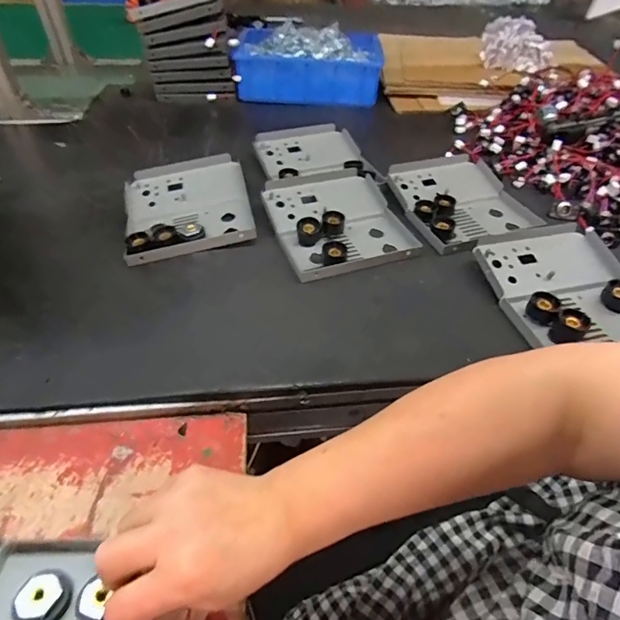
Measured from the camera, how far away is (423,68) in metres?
1.055

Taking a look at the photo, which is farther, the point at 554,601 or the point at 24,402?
the point at 24,402

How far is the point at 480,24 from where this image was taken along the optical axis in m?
1.904

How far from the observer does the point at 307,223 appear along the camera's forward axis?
541 mm

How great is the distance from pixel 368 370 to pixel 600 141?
573 mm

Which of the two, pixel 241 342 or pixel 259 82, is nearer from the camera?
pixel 241 342

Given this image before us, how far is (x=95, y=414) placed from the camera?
1.282ft

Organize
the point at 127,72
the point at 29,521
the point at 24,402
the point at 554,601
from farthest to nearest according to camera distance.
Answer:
the point at 127,72 → the point at 24,402 → the point at 29,521 → the point at 554,601

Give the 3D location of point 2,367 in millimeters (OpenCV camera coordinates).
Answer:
(-285, 53, 414)

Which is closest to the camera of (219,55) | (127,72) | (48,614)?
(48,614)

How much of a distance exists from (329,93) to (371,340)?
651 mm

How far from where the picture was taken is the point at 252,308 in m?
0.479

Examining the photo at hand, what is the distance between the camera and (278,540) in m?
0.258

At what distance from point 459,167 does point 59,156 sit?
0.656m

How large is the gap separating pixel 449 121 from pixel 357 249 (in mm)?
453

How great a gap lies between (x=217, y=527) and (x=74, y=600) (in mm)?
106

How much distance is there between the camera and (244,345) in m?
0.458

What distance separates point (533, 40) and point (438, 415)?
0.989 m

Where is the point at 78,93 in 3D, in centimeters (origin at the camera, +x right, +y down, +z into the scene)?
(-56.0, -52.5, 105.7)

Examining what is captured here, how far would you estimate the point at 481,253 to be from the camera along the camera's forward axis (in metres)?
0.499

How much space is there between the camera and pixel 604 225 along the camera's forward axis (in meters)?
0.590

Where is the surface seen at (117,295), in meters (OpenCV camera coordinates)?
(-0.212, -0.016, 0.486)

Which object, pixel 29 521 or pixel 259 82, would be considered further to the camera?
pixel 259 82
